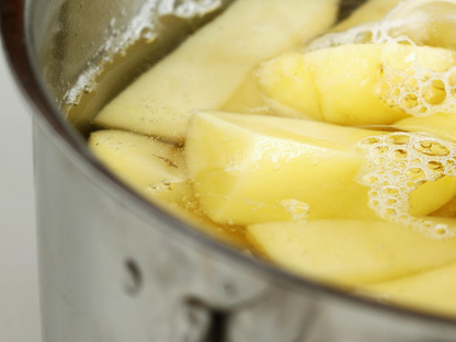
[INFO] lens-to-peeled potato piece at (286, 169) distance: 287 millimetres
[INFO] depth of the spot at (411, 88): 318 millimetres
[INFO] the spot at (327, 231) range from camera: 279 millimetres
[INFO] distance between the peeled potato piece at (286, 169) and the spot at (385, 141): 27 millimetres
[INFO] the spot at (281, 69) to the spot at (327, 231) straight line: 59 millimetres
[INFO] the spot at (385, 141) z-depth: 305 millimetres
